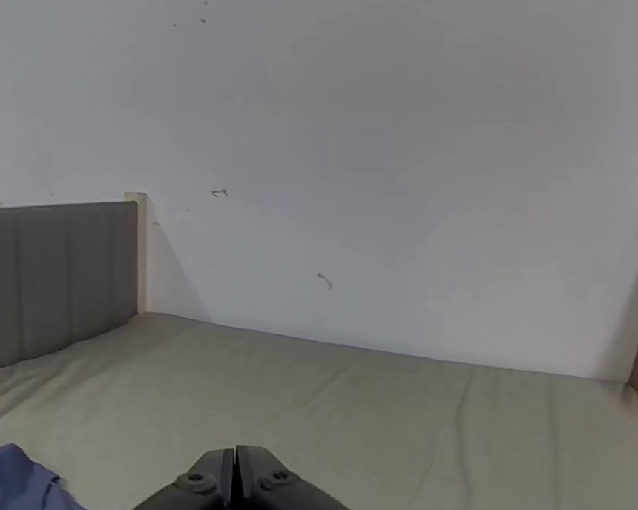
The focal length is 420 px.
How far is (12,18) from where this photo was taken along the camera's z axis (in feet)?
4.332

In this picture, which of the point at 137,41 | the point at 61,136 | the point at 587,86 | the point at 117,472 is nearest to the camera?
the point at 117,472

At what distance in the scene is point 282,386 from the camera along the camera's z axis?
33.15 inches

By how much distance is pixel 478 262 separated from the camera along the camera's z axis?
105.9 centimetres

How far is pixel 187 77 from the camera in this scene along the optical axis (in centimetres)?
118.1

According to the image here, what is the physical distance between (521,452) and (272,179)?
901 millimetres

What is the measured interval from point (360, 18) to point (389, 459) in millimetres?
1050

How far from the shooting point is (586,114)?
3.081 ft

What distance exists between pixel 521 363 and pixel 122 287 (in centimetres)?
115.7

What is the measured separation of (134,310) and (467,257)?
0.989 meters

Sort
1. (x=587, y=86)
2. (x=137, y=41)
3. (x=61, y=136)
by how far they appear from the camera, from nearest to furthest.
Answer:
(x=587, y=86), (x=137, y=41), (x=61, y=136)

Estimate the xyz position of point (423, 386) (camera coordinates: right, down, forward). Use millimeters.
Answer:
(240, 287, 897)

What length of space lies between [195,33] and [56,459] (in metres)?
1.203

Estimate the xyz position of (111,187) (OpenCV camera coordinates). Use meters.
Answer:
(-0.691, -0.234, 1.291)

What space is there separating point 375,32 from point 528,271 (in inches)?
29.19

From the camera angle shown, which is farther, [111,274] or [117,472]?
[111,274]

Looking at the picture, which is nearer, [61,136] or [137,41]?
[137,41]

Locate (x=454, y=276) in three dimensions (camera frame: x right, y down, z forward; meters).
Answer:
(0.356, 0.053, 1.078)

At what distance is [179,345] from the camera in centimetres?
100.3

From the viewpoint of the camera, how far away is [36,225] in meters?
0.815

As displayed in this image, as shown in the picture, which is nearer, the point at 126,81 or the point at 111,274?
the point at 111,274

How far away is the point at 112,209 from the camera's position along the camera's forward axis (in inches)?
42.75

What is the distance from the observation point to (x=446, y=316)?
1094 mm
